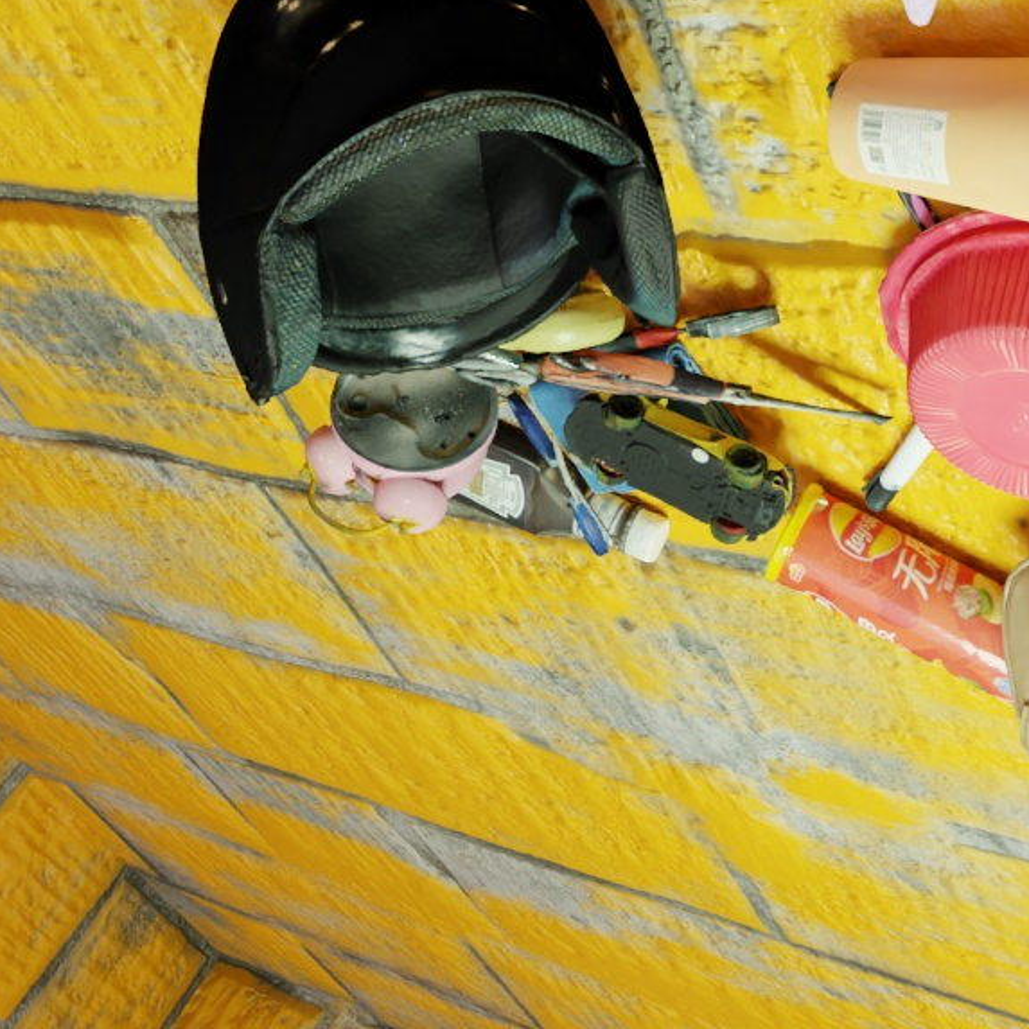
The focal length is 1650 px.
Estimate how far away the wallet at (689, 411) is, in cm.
110.6
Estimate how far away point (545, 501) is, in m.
1.214
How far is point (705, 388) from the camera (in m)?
0.967
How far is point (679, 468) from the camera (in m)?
1.034
